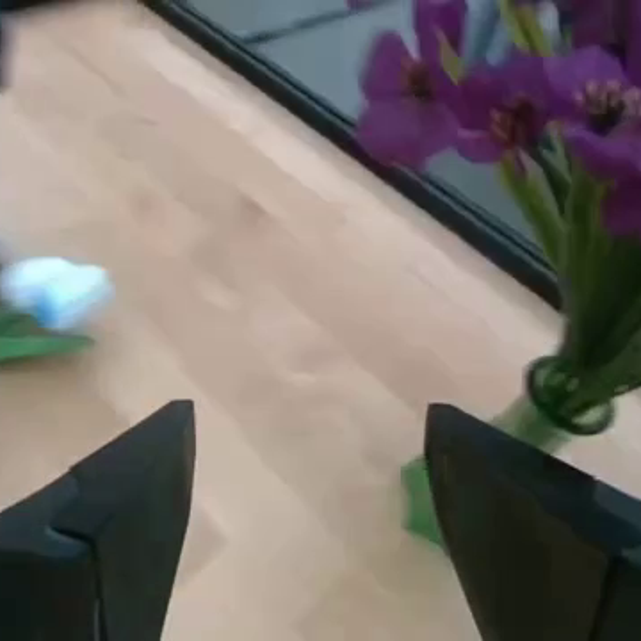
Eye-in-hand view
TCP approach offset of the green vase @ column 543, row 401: 106 mm
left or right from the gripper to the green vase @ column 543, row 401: right
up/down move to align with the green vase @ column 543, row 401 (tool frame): down 53 mm
